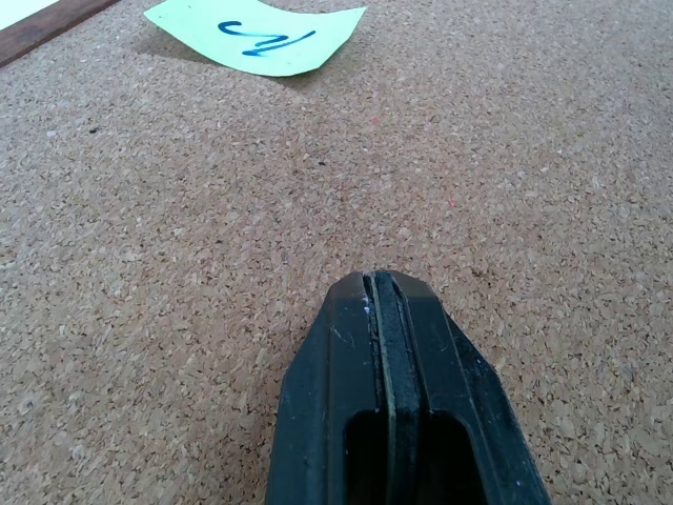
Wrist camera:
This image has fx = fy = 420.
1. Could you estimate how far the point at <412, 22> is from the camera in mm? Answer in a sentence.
I'd estimate 190 mm.
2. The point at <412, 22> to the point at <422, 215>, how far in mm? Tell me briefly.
Around 117 mm.
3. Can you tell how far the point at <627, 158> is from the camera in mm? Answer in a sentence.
Its depth is about 142 mm.
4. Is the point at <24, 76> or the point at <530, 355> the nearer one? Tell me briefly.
The point at <530, 355>, it seems.
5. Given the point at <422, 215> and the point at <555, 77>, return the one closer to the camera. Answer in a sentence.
The point at <422, 215> is closer.
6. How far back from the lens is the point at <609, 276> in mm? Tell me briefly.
About 113 mm from the camera.
